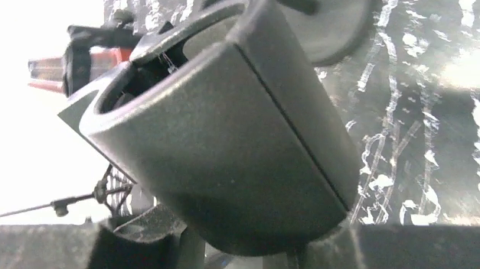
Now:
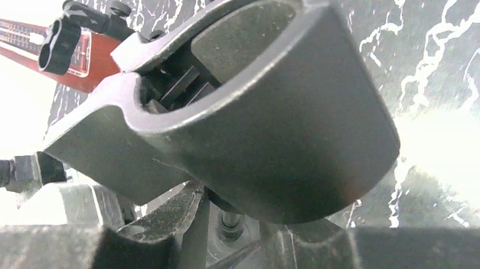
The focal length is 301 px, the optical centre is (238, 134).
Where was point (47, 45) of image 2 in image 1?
[65, 75]
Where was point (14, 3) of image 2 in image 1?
[53, 38]
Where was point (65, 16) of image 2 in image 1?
[72, 41]
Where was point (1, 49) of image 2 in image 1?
[41, 85]
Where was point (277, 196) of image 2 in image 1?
on the gripper
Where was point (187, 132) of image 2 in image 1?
moved
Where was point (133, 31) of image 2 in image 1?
[144, 36]
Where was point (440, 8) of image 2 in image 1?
out of view
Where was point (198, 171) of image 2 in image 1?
on the gripper
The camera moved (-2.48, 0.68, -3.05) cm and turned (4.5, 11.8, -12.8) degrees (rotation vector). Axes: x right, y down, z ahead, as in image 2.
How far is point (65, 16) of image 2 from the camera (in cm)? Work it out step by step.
Match in image 1: (72, 41)
Lens distortion: small
Corrected for the turn = (72, 41) rotated by (-4.5, -11.8, 12.8) degrees = (13, 10)
Disparity in x = 13 - 65 = -52 px
Pixels from centre = 13 - 238 = -225 px
Depth = (focal length × move right - pixels from centre × move ahead) / disparity = (301 × (-2.48) - (-225) × (-3.05)) / (-52) = (-746.48 - 686.25) / (-52) = -1432.73 / (-52) = 27.6 cm
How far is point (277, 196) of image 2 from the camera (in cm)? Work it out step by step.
Match in image 1: it moves with the camera, so can't triangulate
Depth ≈ 7.2 cm
